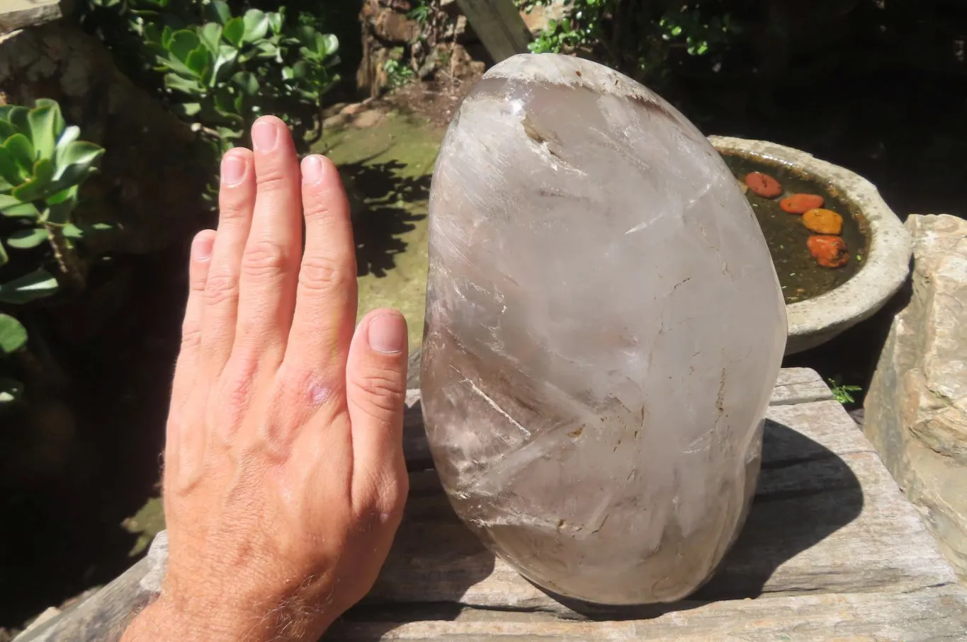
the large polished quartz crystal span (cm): 25.8
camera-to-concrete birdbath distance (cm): 110.1
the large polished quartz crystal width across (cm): 16.8
